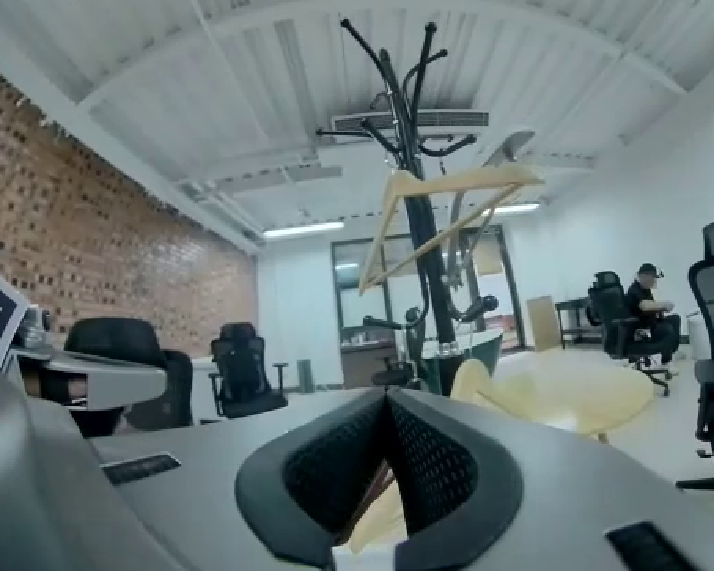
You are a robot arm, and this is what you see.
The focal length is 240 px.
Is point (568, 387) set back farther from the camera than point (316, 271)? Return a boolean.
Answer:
False
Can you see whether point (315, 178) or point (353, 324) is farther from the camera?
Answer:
Point (353, 324).
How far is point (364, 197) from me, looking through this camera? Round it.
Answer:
Roughly 421 centimeters.
